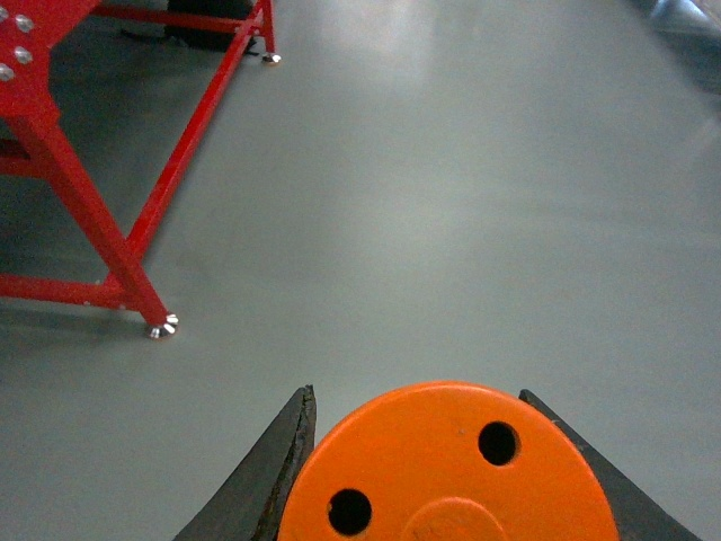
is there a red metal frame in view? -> yes, on the left
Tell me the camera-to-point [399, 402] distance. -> roughly 6.6cm
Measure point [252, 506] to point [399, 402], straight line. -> roughly 2.5cm
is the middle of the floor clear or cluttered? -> clear
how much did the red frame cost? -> can't tell from a photo
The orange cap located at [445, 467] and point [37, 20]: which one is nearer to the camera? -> the orange cap located at [445, 467]
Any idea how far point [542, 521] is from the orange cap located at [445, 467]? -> roughly 1.5cm
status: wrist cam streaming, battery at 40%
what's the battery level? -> 40%
